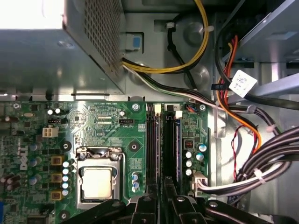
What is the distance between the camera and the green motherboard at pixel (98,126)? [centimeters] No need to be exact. 20 cm
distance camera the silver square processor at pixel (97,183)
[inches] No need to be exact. 8 in
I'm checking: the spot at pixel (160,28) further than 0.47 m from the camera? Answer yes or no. no
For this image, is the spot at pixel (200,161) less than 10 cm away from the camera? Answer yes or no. no
